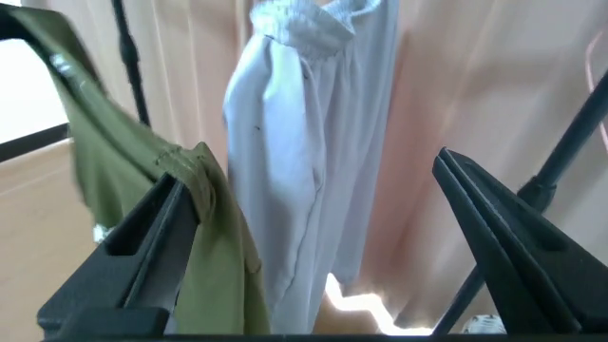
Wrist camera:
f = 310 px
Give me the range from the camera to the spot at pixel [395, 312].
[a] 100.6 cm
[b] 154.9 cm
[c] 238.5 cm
[a]
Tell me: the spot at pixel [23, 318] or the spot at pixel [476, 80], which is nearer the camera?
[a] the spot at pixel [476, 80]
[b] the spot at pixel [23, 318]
[a]
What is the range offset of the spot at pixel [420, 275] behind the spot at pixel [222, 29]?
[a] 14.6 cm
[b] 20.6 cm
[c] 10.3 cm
[a]
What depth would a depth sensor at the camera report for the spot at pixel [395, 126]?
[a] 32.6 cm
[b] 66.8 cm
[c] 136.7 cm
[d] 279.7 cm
[b]
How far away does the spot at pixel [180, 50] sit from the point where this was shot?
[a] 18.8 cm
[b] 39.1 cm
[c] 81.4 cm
[c]
